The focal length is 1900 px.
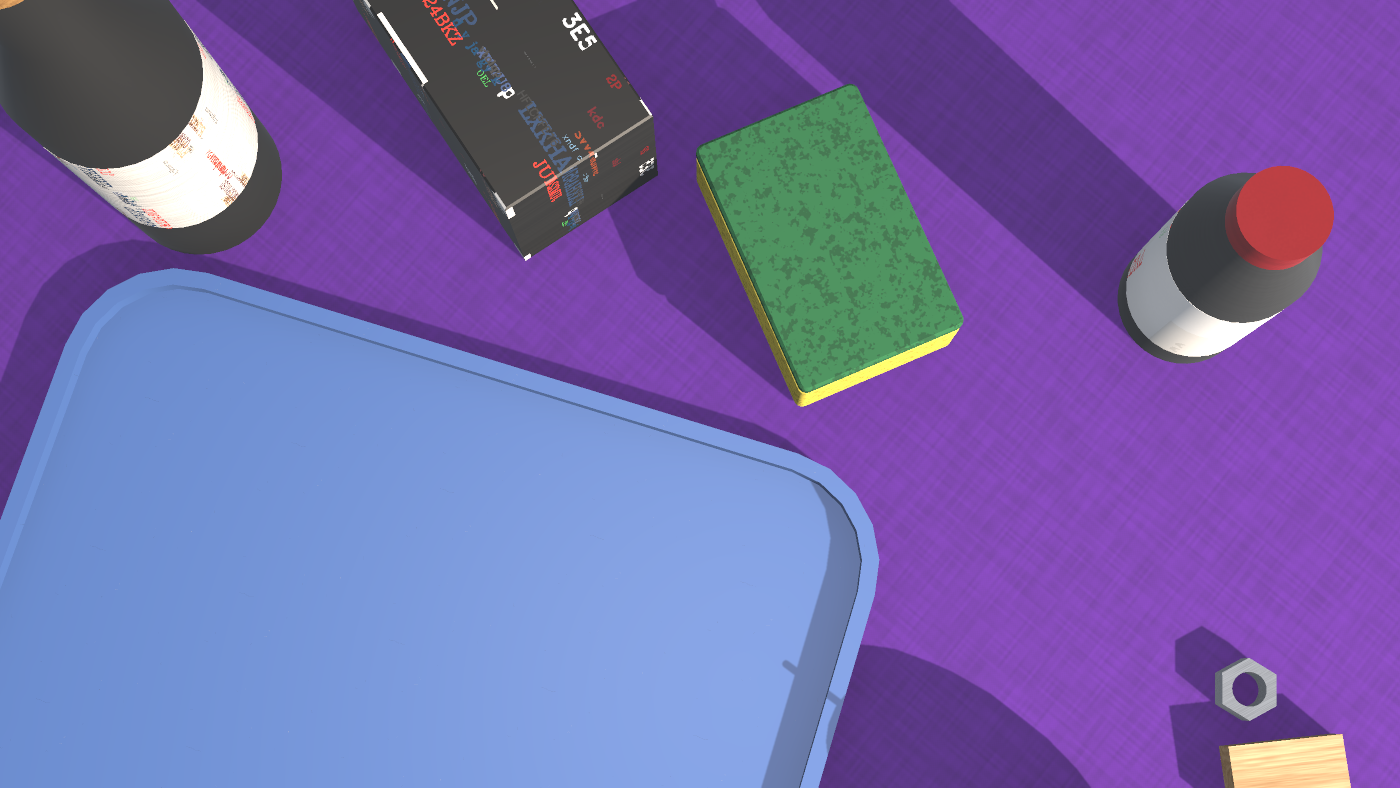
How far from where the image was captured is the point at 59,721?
682 mm

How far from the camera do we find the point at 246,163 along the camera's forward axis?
66.7 centimetres

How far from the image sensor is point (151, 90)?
1.875 ft

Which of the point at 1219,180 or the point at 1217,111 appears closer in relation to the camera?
the point at 1219,180

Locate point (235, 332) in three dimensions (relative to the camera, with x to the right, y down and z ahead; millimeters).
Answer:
(-172, -23, 705)

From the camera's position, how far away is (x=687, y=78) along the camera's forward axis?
72.4 centimetres

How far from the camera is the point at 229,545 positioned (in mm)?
692

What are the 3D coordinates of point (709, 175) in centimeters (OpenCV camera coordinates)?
(0.3, -7.8, 67.8)

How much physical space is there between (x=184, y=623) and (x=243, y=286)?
0.125 m

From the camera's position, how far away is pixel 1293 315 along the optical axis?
70.9 centimetres

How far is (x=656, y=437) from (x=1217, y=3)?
10.73 inches

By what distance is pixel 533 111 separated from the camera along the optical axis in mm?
645

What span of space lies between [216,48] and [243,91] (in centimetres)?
2.0

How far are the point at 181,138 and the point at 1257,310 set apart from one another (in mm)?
350

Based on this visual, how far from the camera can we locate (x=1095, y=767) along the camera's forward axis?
682 mm

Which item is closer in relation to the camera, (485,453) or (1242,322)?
(1242,322)

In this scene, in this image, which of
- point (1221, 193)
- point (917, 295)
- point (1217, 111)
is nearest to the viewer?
point (1221, 193)
